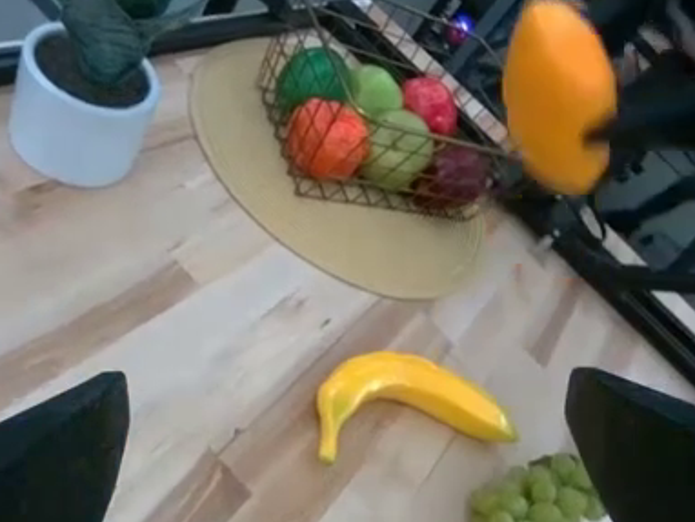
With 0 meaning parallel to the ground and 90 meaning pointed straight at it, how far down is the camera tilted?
approximately 38 degrees
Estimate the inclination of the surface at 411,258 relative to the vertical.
approximately 90 degrees
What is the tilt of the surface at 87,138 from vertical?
approximately 1 degree
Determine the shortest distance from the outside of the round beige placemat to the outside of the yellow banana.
approximately 9 centimeters
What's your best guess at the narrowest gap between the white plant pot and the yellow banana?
approximately 22 centimeters
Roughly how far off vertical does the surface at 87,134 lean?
approximately 2 degrees
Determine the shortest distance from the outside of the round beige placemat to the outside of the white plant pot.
approximately 9 centimeters
